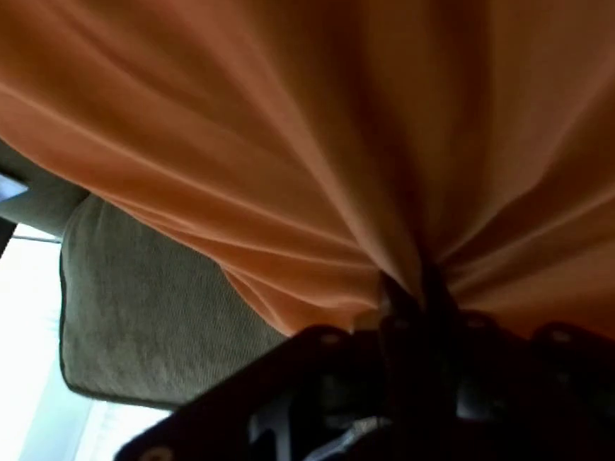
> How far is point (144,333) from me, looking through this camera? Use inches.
17.6 in.
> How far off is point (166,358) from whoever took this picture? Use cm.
43.6 cm.
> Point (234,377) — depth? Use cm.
10.5 cm.
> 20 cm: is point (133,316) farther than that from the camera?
Yep.
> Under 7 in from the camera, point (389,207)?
Yep.
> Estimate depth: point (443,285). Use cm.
14.9 cm.
